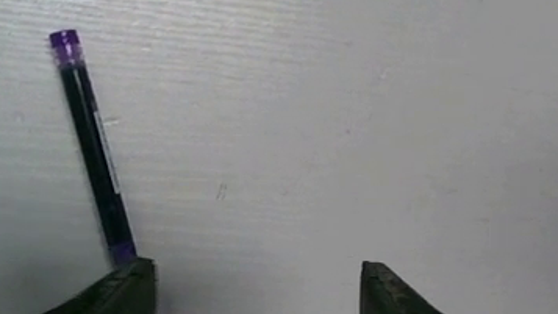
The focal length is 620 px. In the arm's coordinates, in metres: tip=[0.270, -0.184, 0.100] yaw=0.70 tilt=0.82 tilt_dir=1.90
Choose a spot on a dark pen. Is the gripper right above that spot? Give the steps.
Dark pen: at (64, 41)
Spot straight below the gripper: (178, 219)
Error right in the image ≈ -0.039 m
Error up in the image ≈ 0.063 m
Image right, in the arm's axes = (cos(yaw), sin(yaw)) = (cos(0.70), sin(0.70)) = (0.765, 0.644)
Image up, in the arm's axes = (-sin(yaw), cos(yaw)) = (-0.644, 0.765)
Move = error right · image right + error up · image up = -0.039 · (0.765, 0.644) + 0.063 · (-0.644, 0.765) = (-0.070, 0.023) m
New position = tip + move = (0.270, -0.184) + (-0.070, 0.023) = (0.200, -0.161) m
Length of the move = √((-0.070)² + 0.023²) = 0.074 m
Lined up (within 0.02 m)? 0.074 ≥ 0.02, so no
